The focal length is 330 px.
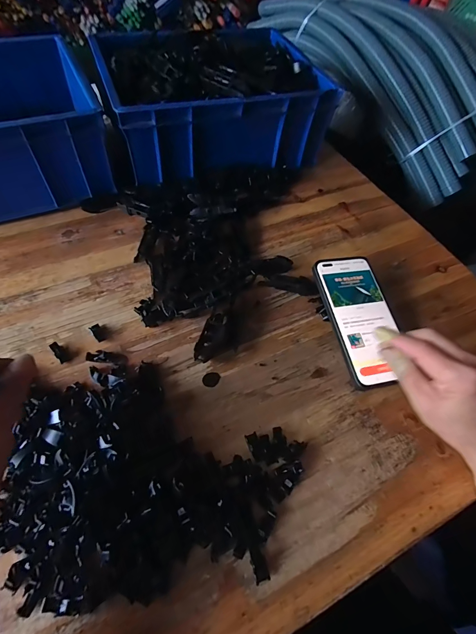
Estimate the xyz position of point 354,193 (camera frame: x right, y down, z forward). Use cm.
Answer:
(19.8, -21.1, 55.3)

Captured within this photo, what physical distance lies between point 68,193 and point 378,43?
0.66 meters

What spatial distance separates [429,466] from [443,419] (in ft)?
0.22

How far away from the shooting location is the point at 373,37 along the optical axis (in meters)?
0.65

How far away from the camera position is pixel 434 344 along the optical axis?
280 millimetres

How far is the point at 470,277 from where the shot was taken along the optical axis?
460mm

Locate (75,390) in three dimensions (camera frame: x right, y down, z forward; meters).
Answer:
(-0.161, 0.073, 0.322)

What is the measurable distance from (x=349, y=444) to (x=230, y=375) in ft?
0.46

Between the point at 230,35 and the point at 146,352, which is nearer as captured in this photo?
the point at 146,352

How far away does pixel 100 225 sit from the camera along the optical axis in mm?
463

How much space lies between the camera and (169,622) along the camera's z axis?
0.778 ft

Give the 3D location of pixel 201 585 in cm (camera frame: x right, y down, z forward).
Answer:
(-2.8, 20.7, 25.1)

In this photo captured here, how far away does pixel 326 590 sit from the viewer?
256 millimetres

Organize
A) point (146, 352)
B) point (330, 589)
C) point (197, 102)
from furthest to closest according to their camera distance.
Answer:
point (197, 102), point (146, 352), point (330, 589)

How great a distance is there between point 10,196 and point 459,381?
55.4cm

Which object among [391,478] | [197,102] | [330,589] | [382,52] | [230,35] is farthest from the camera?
[382,52]

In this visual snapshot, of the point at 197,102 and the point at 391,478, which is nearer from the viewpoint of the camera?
the point at 391,478

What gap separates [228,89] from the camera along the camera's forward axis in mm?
443

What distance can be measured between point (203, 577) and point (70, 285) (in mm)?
337

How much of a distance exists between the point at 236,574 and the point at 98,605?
104 millimetres

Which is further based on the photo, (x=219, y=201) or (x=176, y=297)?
(x=219, y=201)

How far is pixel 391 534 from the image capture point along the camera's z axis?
0.28 metres

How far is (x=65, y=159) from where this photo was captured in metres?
0.42
